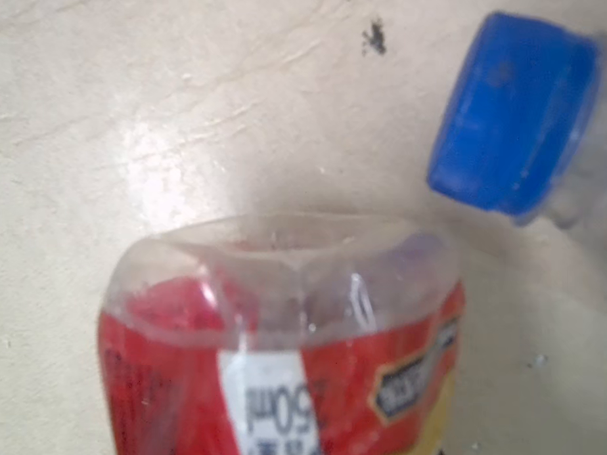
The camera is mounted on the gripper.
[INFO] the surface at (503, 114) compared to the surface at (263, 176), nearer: surface at (503, 114)
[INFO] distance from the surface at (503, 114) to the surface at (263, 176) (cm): 6.2
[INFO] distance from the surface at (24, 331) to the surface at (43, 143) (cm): 5.4
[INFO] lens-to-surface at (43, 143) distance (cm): 12.7
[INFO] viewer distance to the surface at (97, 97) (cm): 12.3
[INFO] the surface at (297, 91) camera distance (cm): 11.4
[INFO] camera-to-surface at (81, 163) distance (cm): 12.6
